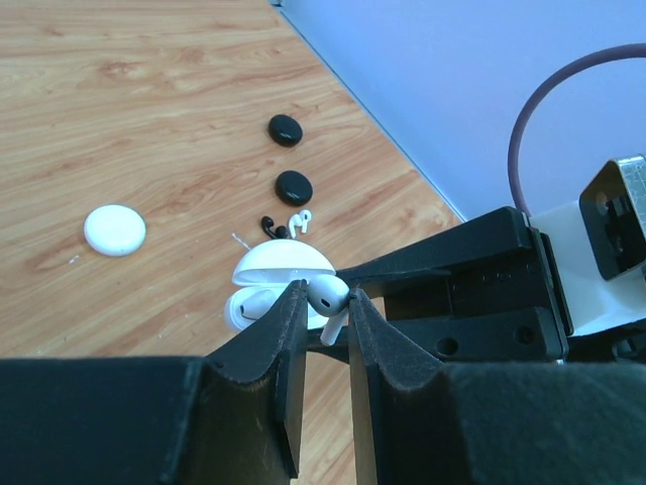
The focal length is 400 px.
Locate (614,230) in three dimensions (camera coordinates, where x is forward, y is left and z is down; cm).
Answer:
(15.7, -11.5, -0.6)

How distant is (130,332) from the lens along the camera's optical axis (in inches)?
12.89

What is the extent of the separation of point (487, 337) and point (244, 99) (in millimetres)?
490

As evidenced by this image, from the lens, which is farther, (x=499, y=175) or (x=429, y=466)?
(x=499, y=175)

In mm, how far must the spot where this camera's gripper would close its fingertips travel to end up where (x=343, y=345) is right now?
48

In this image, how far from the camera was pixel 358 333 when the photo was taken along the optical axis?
0.318ft

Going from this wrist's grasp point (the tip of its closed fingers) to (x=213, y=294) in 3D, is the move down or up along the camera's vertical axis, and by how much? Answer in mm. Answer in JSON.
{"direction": "down", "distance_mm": 28}

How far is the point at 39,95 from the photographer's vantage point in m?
0.395

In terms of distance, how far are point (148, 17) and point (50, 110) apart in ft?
0.760

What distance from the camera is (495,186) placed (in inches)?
28.21

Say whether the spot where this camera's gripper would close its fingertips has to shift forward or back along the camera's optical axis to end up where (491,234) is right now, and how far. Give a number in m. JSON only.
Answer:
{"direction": "forward", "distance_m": 0.031}

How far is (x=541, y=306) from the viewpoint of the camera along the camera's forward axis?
0.171 m

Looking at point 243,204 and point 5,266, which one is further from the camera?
point 243,204

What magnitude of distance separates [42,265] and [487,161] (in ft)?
2.189

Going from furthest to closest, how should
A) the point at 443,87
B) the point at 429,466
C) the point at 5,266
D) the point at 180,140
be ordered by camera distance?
the point at 443,87 > the point at 180,140 > the point at 5,266 > the point at 429,466

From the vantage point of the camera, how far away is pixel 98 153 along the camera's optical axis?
396mm

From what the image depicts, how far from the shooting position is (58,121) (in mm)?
390

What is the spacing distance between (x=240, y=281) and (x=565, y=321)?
14.4 cm

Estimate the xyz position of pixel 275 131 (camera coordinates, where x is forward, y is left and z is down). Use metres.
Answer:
(0.529, 0.073, -0.153)

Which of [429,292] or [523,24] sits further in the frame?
[523,24]

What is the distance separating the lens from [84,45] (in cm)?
45.5

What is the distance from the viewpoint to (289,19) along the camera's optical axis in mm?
807

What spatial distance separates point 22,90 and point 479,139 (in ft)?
2.136

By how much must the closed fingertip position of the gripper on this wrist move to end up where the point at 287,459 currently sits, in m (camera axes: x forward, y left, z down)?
(-0.074, 0.007, 0.023)

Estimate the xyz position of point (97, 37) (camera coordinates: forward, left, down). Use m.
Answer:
(0.472, 0.281, -0.252)

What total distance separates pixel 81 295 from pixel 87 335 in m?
0.035

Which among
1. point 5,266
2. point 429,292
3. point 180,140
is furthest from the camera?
point 180,140
